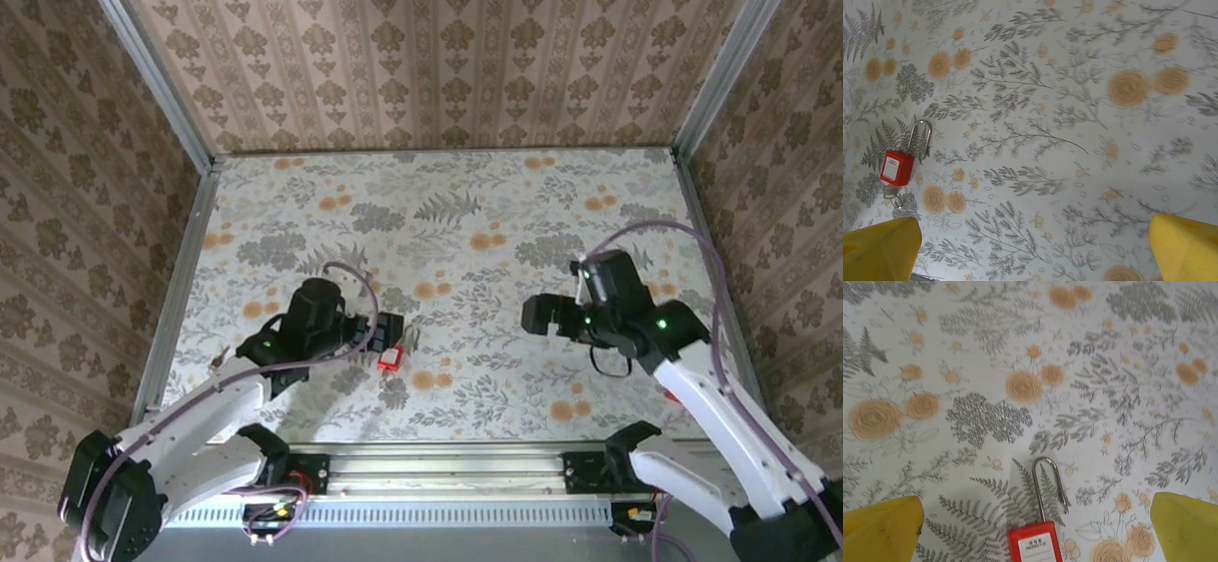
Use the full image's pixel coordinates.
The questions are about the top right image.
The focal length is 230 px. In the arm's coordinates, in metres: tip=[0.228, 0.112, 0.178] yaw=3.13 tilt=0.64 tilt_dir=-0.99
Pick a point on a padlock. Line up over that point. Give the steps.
Padlock: pixel (897, 167)
Where the gripper would land: (1092, 184)
Error right in the picture ≈ -0.271 m
Error up in the picture ≈ 0.020 m
Picture right, in the arm's axes = (cos(yaw), sin(yaw)) = (cos(3.13), sin(3.13)) = (-1.000, 0.012)
Picture up, in the arm's axes = (-sin(yaw), cos(yaw)) = (-0.012, -1.000)
Move = error right × picture right + error up × picture up = -0.271 × (-1.000, 0.012) + 0.020 × (-0.012, -1.000) = (0.271, -0.023) m
Target = tip + move = (0.228, 0.112) + (0.271, -0.023) = (0.499, 0.089) m
Length of the move = √(0.271² + (-0.023)²) = 0.272 m
Lined up before moving (within 0.02 m)? 0.272 ≥ 0.02, so no
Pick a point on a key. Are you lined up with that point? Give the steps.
Key: pixel (891, 192)
Where the gripper would land: (1092, 184)
Error right in the picture ≈ -0.293 m
Error up in the picture ≈ -0.019 m
Picture right, in the arm's axes = (cos(yaw), sin(yaw)) = (cos(3.13), sin(3.13)) = (-1.000, 0.012)
Picture up, in the arm's axes = (-sin(yaw), cos(yaw)) = (-0.012, -1.000)
Move = error right × picture right + error up × picture up = -0.293 × (-1.000, 0.012) + (-0.019) × (-0.012, -1.000) = (0.293, 0.015) m
Target = tip + move = (0.228, 0.112) + (0.293, 0.015) = (0.521, 0.127) m
Length of the move = √(0.293² + 0.015²) = 0.293 m
Lined up (within 0.02 m)? 0.293 ≥ 0.02, so no
